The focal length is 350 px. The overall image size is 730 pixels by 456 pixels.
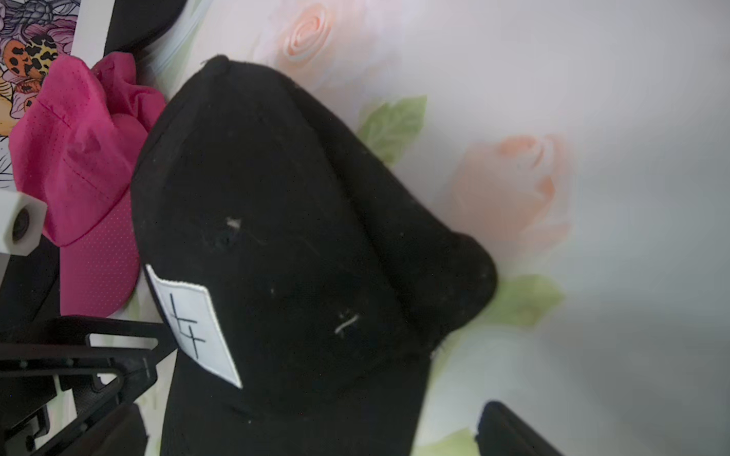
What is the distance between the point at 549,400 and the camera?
12.4 cm

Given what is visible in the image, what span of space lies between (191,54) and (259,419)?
0.902 ft

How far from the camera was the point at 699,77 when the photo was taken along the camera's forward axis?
4.64 inches

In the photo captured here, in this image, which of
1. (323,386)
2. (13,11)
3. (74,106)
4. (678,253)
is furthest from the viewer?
(13,11)

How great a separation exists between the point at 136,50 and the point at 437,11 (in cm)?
32.8

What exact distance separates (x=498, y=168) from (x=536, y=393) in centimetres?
7.4

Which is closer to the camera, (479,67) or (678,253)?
(678,253)

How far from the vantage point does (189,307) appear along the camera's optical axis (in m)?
0.138

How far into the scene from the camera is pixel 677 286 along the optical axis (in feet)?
0.373

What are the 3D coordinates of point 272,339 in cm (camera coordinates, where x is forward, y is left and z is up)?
(13.1, 3.7, -4.0)

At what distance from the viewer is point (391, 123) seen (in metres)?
0.167

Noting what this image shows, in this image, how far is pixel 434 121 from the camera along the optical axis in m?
0.156

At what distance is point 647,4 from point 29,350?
0.259 m

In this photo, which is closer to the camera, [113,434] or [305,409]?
[113,434]

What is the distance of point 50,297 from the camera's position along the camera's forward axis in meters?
0.322

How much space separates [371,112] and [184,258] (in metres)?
0.109

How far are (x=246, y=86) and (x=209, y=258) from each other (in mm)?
67

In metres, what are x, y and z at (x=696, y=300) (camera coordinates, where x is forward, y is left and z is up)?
(0.111, -0.089, -0.018)

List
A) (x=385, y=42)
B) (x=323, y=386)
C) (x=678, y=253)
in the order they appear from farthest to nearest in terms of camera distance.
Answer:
1. (x=385, y=42)
2. (x=323, y=386)
3. (x=678, y=253)

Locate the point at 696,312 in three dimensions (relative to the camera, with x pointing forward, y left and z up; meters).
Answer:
(0.111, -0.089, -0.021)

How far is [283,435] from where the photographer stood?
0.499ft

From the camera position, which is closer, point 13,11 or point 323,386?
point 323,386

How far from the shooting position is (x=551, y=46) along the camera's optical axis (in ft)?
0.453
